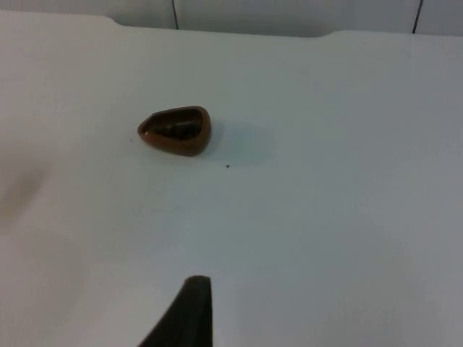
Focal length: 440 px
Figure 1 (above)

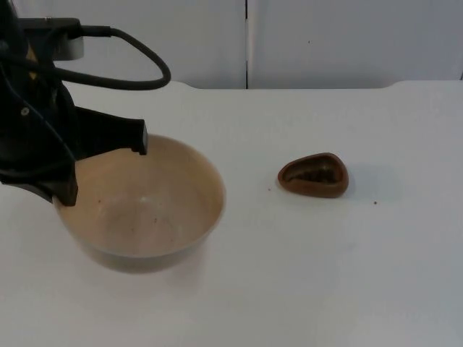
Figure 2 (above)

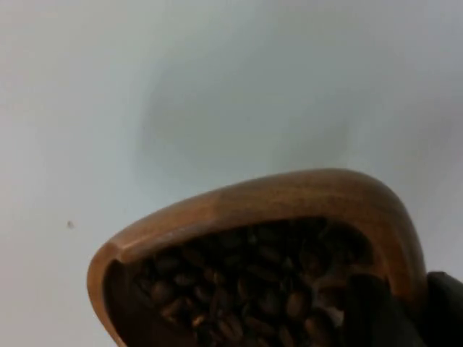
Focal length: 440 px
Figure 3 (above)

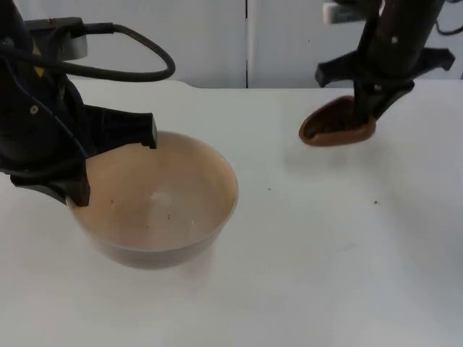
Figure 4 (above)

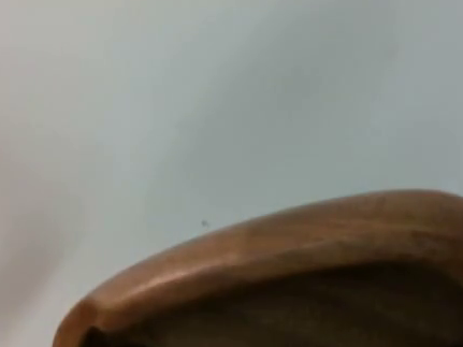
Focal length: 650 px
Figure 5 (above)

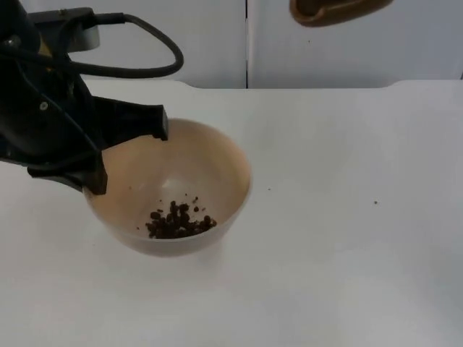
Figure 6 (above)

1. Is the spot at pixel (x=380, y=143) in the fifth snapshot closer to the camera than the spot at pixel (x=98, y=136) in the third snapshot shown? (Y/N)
N
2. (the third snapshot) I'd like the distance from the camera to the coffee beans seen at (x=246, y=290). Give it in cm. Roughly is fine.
12 cm
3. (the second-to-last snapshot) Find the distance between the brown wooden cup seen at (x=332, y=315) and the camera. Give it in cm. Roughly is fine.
11 cm
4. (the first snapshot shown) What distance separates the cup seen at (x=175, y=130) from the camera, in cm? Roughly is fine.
58 cm
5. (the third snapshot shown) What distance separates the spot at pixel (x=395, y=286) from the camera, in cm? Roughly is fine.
10 cm
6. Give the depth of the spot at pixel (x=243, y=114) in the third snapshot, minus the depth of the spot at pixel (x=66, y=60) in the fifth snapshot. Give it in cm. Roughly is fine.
-23 cm
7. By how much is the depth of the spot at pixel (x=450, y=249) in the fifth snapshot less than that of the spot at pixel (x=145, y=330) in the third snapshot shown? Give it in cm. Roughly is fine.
3 cm
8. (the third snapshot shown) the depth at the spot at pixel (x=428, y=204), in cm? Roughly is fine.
21 cm
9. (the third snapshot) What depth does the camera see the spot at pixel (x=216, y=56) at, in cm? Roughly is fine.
20 cm
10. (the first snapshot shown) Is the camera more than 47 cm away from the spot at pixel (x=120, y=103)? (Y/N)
Y
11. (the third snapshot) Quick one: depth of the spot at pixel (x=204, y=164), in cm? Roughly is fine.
21 cm
